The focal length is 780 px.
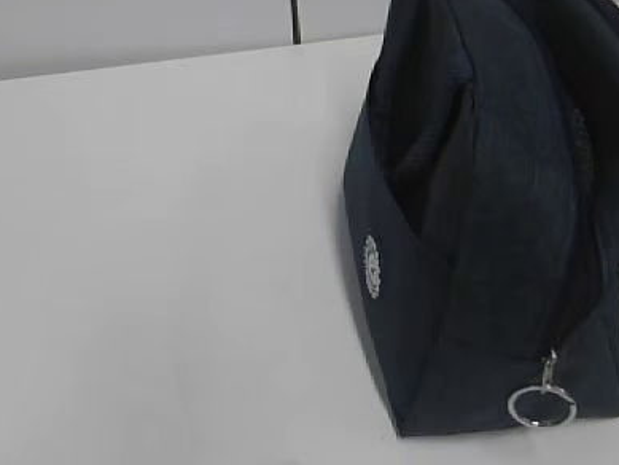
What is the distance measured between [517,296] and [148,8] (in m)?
0.36

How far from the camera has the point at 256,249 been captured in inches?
15.79

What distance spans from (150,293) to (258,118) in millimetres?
131

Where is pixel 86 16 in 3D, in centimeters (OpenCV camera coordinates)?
(-14.5, -14.1, 52.2)

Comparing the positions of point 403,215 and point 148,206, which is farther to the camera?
point 148,206

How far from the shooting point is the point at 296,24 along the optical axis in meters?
0.56

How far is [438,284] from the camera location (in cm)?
27.9

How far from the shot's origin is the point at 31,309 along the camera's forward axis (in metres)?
0.39

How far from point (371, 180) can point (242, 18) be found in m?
0.26

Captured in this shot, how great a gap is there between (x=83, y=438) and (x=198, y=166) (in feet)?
0.53

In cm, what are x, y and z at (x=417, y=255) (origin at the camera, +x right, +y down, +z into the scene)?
(4.0, 0.9, 29.0)

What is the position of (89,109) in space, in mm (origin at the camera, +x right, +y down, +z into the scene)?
(-129, -73, 475)

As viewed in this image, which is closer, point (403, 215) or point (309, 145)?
point (403, 215)

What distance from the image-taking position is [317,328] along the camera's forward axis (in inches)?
14.52

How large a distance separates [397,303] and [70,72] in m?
0.32

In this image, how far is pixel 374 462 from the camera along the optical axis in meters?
0.33

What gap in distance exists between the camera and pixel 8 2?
50.8cm

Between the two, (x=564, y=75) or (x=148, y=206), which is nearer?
(x=564, y=75)

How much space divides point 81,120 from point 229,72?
0.09 m

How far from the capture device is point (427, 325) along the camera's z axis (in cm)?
28.9

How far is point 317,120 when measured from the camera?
0.46 metres
